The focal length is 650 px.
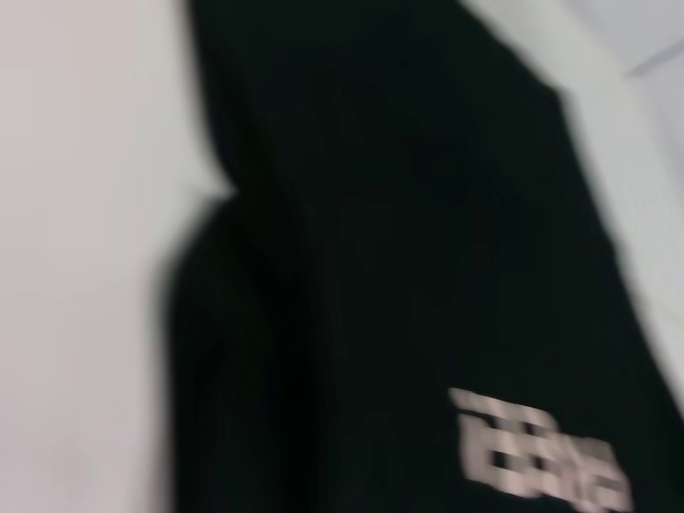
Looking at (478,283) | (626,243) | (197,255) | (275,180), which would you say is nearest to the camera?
(197,255)

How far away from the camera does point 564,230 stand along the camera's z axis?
0.607 m

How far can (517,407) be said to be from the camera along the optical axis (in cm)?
40.8

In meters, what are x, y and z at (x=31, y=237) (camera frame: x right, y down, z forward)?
(-0.106, -0.008, 0.231)

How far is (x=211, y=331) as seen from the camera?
10.52 inches

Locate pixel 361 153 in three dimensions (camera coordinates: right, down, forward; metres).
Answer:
(0.017, -0.067, 0.408)

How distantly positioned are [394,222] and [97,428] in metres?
0.228

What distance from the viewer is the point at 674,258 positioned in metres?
0.851

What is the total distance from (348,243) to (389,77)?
183mm

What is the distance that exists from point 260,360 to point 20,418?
100 millimetres

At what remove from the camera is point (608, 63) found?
3.574 ft

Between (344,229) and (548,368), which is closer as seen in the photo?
(344,229)

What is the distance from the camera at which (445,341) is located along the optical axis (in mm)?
383

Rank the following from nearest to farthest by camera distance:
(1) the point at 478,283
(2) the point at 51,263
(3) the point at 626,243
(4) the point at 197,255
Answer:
1. (2) the point at 51,263
2. (4) the point at 197,255
3. (1) the point at 478,283
4. (3) the point at 626,243

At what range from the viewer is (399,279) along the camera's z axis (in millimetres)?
376

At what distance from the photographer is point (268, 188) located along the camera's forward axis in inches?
12.87

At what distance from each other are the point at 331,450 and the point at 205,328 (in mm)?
77

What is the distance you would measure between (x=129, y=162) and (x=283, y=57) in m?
0.152

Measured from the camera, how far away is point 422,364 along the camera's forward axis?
357mm

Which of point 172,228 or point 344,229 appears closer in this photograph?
point 172,228

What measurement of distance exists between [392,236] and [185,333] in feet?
0.550

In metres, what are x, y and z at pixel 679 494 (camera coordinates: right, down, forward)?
(0.271, 0.184, 0.516)

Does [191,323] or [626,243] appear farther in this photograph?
[626,243]
